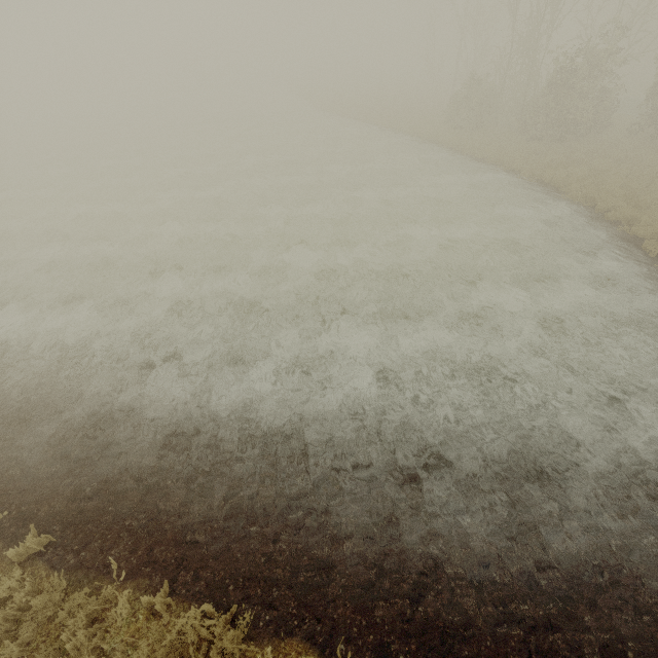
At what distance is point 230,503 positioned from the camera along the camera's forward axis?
611cm

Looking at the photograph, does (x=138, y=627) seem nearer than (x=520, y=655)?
No

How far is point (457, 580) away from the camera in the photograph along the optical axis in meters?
5.07

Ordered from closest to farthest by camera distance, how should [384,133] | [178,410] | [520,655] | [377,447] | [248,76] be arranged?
1. [520,655]
2. [377,447]
3. [178,410]
4. [384,133]
5. [248,76]

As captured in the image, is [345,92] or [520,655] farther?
[345,92]

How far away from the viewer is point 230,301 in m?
11.2

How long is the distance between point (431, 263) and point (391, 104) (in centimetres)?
3054

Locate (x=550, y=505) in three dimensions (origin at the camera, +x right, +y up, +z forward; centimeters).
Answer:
(393, -313, 584)

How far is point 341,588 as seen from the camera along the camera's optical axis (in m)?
5.06

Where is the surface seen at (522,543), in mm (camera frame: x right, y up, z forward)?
(3189, -3528, 5414)

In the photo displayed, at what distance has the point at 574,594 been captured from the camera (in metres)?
4.88

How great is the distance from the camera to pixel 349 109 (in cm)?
3362

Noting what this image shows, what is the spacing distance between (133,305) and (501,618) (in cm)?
1227

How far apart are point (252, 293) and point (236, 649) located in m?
9.13

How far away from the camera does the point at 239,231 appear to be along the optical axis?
15656 mm

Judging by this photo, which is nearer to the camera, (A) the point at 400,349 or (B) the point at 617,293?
(A) the point at 400,349

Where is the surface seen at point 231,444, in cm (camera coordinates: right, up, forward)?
(-208, -247, 703)

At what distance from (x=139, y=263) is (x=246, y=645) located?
13.4 meters

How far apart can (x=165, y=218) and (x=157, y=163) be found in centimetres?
1163

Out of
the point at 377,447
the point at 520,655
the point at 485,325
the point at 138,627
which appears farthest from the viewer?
the point at 485,325

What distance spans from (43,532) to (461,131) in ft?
98.8

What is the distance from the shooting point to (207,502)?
614cm
